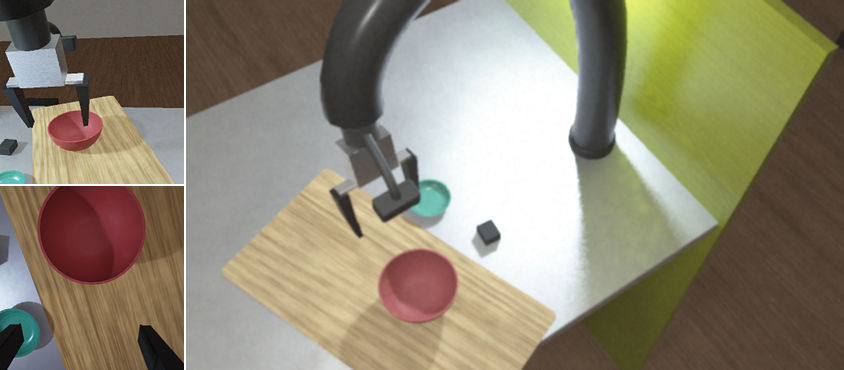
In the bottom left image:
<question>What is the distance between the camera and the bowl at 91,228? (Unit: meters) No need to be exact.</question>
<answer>Approximately 0.22 meters.</answer>
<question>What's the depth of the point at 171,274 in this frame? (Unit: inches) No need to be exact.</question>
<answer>Around 9 inches.</answer>
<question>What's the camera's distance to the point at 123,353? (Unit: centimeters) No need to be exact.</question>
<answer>About 25 centimeters from the camera.</answer>
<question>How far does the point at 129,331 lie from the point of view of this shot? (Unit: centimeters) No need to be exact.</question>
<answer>24 centimeters or so.</answer>
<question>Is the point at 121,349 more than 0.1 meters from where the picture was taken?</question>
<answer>Yes</answer>
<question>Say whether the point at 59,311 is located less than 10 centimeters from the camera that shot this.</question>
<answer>No</answer>
